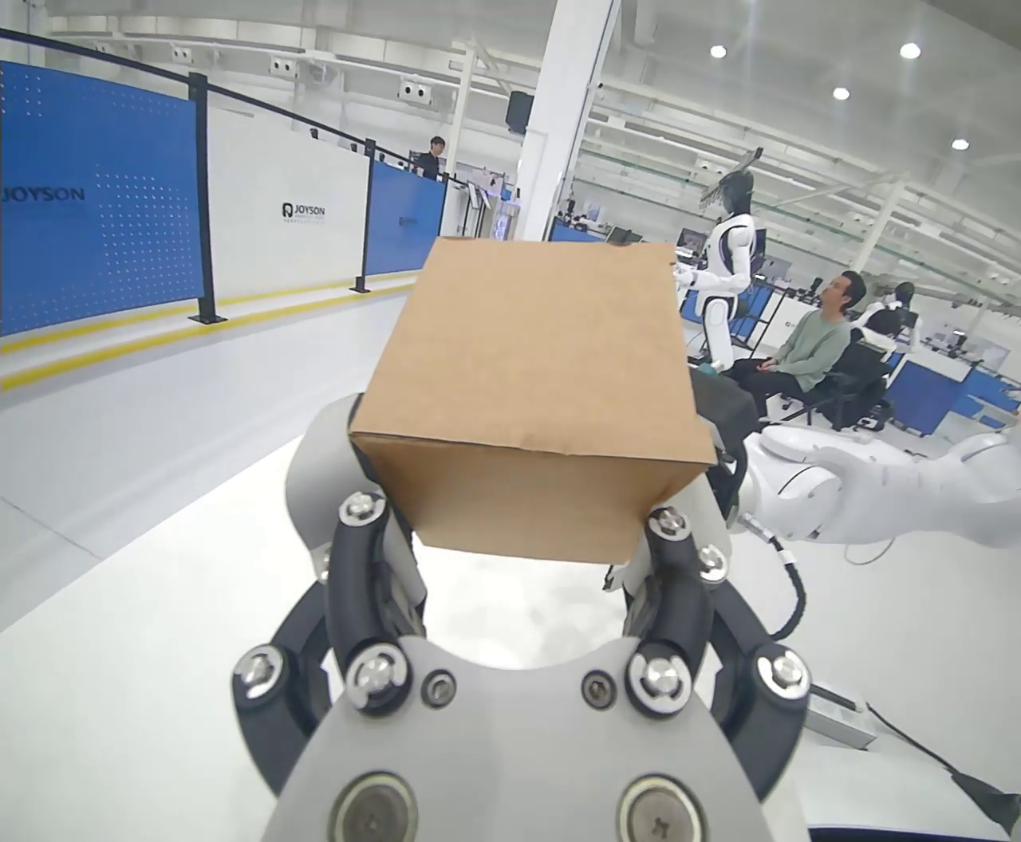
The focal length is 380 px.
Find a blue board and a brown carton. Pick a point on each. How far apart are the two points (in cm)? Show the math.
Blue board: at (405, 206), depth ≈ 335.0 cm
Brown carton: at (526, 416), depth ≈ 8.4 cm
Gap across the image ≈ 218.1 cm
Depth gap = 335.0 − 8.4 = 326.6 cm
Straight-line distance = √(gap across the image² + depth gap²) = √(218.1² + 326.6²) = 392.7 cm
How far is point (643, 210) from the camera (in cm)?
528.3
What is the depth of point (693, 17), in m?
3.913
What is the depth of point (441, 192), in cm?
381.5
